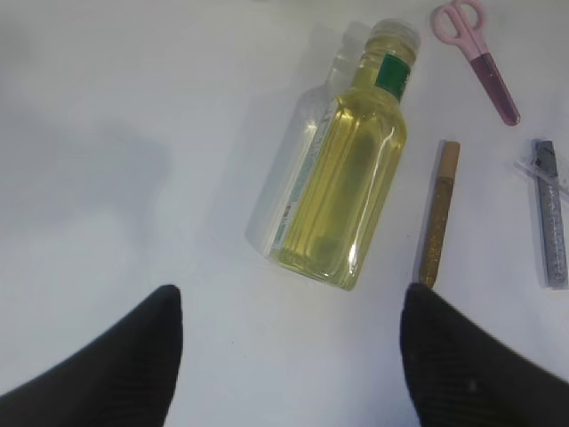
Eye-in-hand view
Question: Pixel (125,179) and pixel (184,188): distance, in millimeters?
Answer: They're about 43 mm apart.

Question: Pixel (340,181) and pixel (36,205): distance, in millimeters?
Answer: They're about 220 mm apart.

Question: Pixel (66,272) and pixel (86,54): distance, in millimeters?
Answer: They're about 161 mm apart.

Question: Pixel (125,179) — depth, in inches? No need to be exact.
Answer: Close to 13 in.

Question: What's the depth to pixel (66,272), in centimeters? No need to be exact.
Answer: Pixel (66,272) sits about 31 cm away.

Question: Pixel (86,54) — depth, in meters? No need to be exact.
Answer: Approximately 0.33 m.

